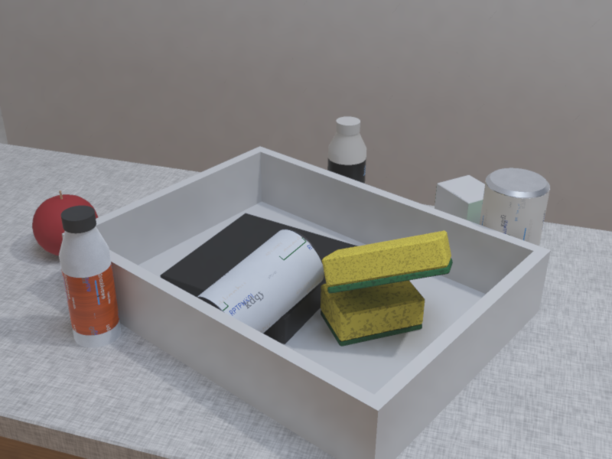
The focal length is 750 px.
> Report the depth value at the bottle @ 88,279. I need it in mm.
Around 693mm
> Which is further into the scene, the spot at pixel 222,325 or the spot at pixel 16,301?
The spot at pixel 16,301
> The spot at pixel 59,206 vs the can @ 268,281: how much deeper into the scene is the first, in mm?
Around 147mm
